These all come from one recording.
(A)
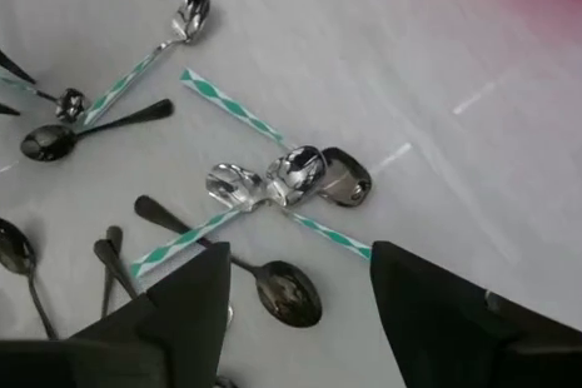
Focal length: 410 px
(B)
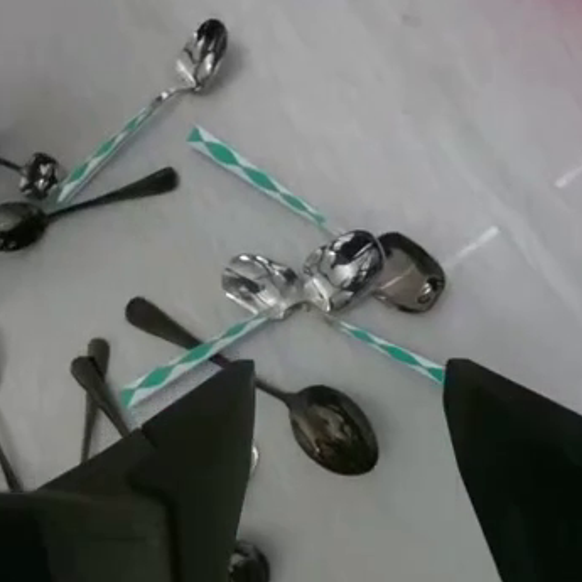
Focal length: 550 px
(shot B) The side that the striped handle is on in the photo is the left.
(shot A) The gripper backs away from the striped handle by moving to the right.
